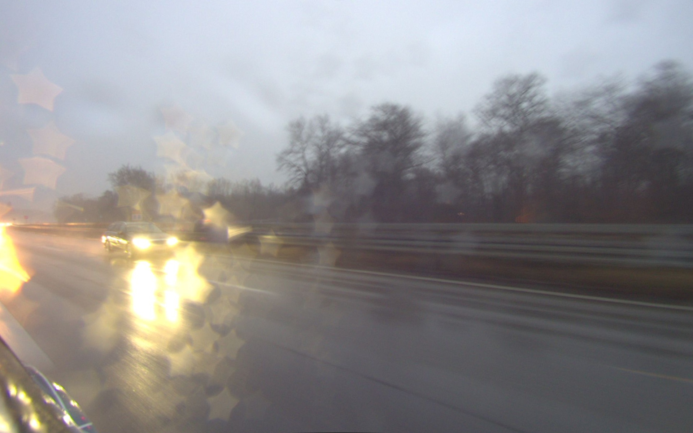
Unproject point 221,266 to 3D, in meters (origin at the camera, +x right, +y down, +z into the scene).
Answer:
(-4.08, 1.70, 12.25)

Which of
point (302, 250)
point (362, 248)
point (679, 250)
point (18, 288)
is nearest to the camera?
point (679, 250)

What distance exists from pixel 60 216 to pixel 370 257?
8754 mm

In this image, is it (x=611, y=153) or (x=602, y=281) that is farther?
(x=611, y=153)

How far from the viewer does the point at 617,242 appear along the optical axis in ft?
25.1

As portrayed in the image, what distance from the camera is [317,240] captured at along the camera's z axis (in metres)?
13.3

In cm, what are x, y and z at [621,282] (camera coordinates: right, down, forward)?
(548, 127, 704)

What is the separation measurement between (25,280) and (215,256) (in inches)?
258

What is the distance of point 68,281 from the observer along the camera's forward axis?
30.4 feet

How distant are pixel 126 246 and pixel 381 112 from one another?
17.8 metres

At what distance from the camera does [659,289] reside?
21.9 ft

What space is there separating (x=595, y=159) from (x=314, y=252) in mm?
26650

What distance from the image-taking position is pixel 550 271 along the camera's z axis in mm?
8058

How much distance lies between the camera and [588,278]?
24.3 feet

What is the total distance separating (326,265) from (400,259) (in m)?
2.52

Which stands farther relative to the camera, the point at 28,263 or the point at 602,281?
the point at 28,263

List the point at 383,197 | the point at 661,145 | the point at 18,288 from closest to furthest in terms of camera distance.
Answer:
the point at 18,288, the point at 661,145, the point at 383,197

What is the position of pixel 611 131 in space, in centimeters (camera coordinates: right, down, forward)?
(2024, -613, 2694)

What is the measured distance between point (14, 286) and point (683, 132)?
34.4 m

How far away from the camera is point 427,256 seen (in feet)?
32.4

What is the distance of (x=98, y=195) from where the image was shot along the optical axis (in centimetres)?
331

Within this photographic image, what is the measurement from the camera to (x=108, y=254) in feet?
55.8

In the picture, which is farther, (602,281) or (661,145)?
(661,145)
